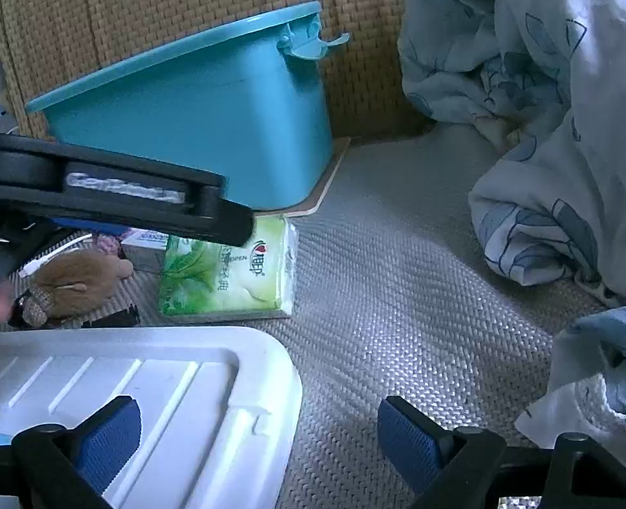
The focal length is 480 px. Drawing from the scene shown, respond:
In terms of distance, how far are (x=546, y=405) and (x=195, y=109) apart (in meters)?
0.314

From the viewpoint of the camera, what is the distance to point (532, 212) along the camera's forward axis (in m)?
0.231

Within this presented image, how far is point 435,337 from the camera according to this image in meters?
0.213

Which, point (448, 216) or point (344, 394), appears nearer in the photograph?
point (344, 394)

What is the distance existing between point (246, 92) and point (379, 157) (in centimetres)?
16.4

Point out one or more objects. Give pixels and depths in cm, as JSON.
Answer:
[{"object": "brown plush", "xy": [76, 282], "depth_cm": 30.0}, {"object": "white lid", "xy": [154, 405], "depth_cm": 19.4}]

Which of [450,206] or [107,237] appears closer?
[450,206]

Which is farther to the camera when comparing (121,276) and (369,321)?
(121,276)

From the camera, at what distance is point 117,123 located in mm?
373

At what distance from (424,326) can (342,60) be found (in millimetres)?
414

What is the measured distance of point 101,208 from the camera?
12.6 centimetres

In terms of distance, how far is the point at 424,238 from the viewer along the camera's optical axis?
0.299m

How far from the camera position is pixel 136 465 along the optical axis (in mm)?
165

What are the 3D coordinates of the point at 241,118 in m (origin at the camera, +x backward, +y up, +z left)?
(-0.351, 0.103, 0.052)

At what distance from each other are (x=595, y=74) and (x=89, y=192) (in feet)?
0.699

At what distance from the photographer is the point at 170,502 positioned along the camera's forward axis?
0.146 m

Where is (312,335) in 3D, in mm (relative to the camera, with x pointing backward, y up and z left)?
(-238, -40, 0)

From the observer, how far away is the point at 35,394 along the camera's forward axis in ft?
0.700
